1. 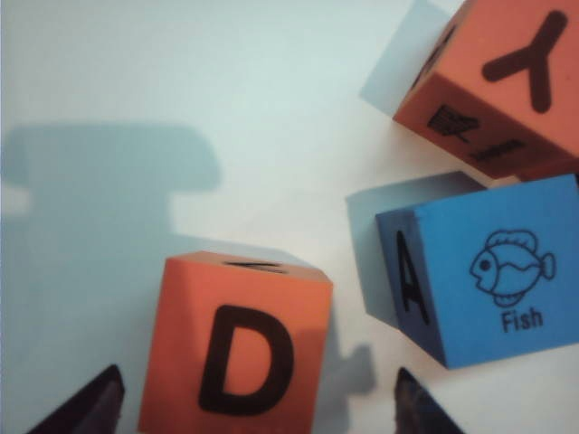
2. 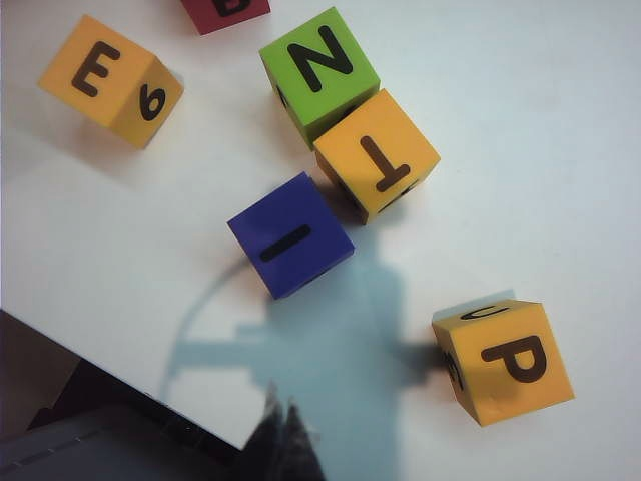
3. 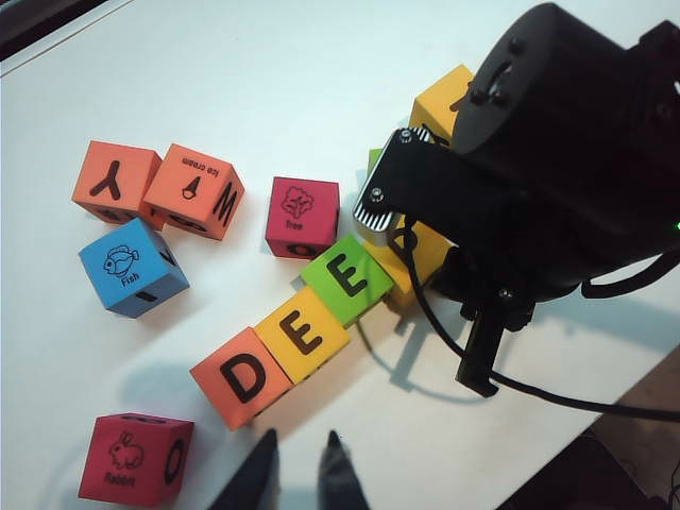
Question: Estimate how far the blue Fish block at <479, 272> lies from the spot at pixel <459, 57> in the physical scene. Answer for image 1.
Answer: 6.5 centimetres

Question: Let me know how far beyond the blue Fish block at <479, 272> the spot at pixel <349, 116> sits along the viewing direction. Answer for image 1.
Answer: 5.2 centimetres

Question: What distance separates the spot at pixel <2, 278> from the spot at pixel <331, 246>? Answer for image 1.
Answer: 13.4 centimetres

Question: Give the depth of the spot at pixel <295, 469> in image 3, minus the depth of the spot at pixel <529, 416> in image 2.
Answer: 8.3 centimetres

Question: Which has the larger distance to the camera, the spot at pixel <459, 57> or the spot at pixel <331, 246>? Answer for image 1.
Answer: The spot at pixel <331, 246>

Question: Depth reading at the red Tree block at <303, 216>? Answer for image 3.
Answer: 36.0 centimetres

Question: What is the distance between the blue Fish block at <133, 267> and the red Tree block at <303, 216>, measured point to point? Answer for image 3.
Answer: 12.8 centimetres

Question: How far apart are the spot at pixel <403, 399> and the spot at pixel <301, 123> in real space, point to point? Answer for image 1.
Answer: 11.6 centimetres

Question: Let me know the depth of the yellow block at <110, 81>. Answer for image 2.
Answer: 25.6 centimetres

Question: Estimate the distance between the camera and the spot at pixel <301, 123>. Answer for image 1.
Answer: 17.3 centimetres

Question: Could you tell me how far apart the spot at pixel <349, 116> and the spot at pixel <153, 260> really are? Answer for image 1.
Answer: 10.2 centimetres

